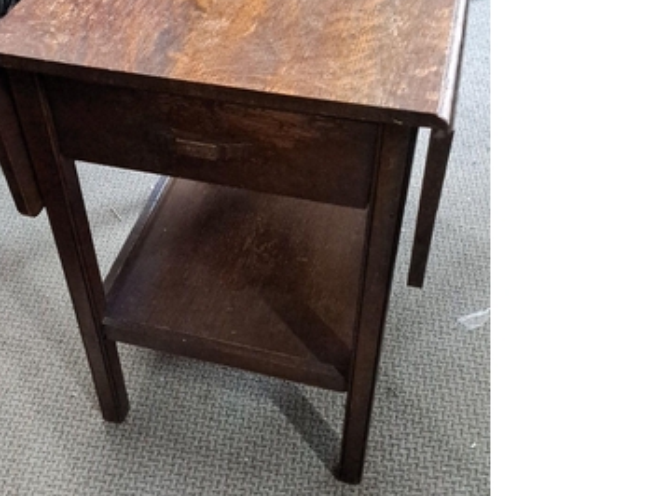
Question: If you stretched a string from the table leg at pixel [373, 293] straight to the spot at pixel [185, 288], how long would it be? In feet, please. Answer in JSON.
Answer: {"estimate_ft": 1.4}

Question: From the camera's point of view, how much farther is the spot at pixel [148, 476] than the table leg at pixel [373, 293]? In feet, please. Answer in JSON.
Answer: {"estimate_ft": 1.2}

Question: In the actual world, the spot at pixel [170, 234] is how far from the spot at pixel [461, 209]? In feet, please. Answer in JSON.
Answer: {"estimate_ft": 2.4}

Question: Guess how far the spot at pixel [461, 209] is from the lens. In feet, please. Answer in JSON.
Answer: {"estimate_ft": 8.2}

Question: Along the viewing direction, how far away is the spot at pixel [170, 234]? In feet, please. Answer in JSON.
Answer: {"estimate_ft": 6.8}

